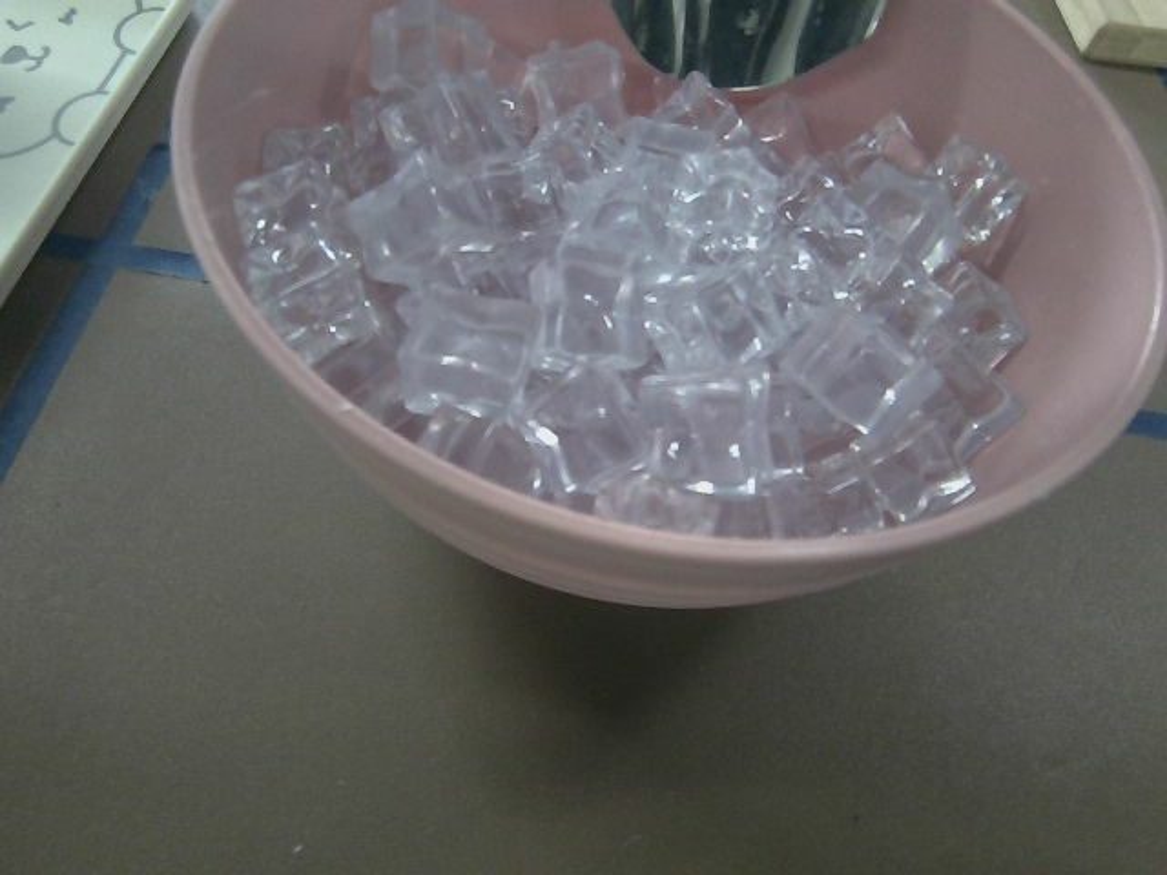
How wide should I open the fingers to get around the ice at (464,356) (m)?

approximately 0.027 meters

